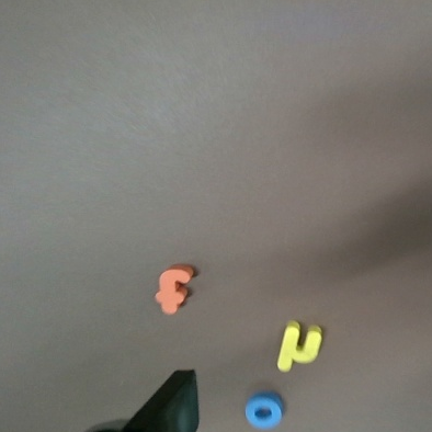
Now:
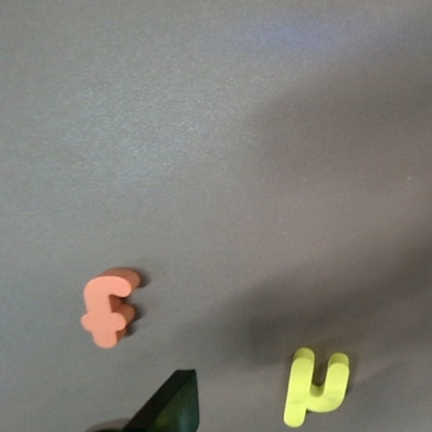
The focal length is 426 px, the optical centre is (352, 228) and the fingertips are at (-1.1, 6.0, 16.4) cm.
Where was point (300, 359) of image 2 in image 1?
[290, 328]
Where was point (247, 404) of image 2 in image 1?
[254, 354]
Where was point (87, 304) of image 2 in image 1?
[160, 285]
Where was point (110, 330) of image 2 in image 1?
[173, 303]
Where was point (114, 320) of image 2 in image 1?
[176, 297]
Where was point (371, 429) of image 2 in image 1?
[332, 375]
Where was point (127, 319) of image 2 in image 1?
[184, 296]
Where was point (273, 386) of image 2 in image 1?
[272, 343]
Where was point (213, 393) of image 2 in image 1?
[232, 346]
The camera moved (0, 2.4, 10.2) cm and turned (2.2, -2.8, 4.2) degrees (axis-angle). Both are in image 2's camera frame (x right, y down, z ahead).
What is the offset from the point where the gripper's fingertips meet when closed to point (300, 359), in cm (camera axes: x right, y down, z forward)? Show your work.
In image 1: (290, 328)
Lens distortion: small
Without the rotation = (290, 328) rotated by (-2.2, 2.8, -4.2) degrees = (319, 348)
Shift in x = 319 - 300 = 19 px
Pixels from centre = 319 - 352 = -33 px
Depth = (focal length * move right - pixels from centre * move ahead) / shift = (426 * 0 - (-33) * 10.2) / 19 = (0 - (-336.6)) / 19 = 336.6 / 19 = 17.7 cm
Right of the camera = (x - centre x) * depth / focal length = (300 - 352) * 17.7 / 426 = -2.2 cm
Down from the camera = (y - centre y) * depth / focal length = (359 - 228) * 17.7 / 426 = 5.4 cm
From the fingertips = (right, down, depth) - fingertips = (-2.2, 5.4, 17.7) - (-1.1, 6.0, 16.4) = (-1.1, -0.6, 1.3) cm
Would closing now pinch that exact spot? maybe
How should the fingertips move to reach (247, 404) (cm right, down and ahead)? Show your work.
In image 1: (254, 354)
Lens distortion: small
Without the rotation = (254, 354) rotated by (-2.2, 2.8, -4.2) degrees = (285, 377)
Shift in x = 285 - 247 = 38 px
Pixels from centre = 285 - 352 = -67 px
Depth = (focal length * move right - pixels from centre * move ahead) / shift = (426 * 0 - (-67) * 10.2) / 38 = (0 - (-683.4)) / 38 = 683.4 / 38 = 18.0 cm
Right of the camera = (x - centre x) * depth / focal length = (247 - 352) * 18.0 / 426 = -4.4 cm
Down from the camera = (y - centre y) * depth / focal length = (404 - 228) * 18.0 / 426 = 7.4 cm
From the fingertips = (right, down, depth) - fingertips = (-4.4, 7.4, 18.0) - (-1.1, 6.0, 16.4) = (-3.3, 1.4, 1.6) cm
Would closing now pinch that exact spot? maybe
